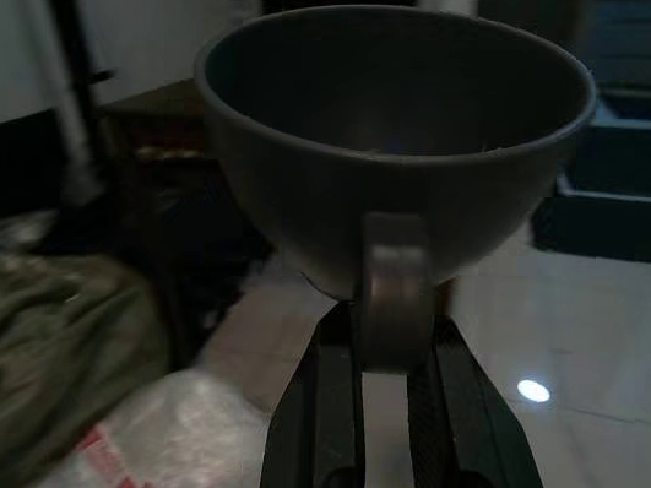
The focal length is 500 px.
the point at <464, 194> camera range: 9.0 cm.
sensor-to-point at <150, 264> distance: 100.5 cm.
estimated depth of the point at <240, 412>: 76.9 cm.
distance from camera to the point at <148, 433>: 72.6 cm.
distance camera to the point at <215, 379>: 80.8 cm.
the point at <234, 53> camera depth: 13.4 cm.
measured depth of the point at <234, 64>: 13.5 cm.
